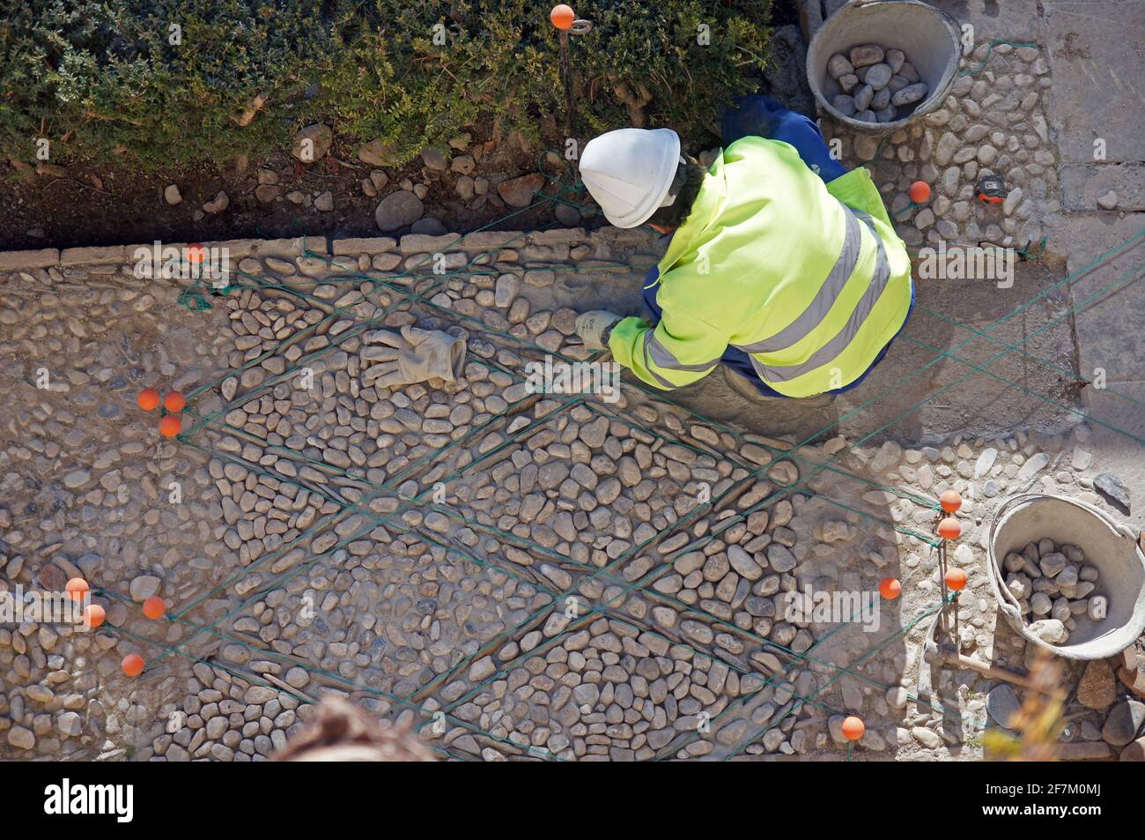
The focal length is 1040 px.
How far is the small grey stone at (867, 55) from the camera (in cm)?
514.1
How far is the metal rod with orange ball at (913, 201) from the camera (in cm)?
514.5
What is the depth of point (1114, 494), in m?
5.031
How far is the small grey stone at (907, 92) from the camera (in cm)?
509.8
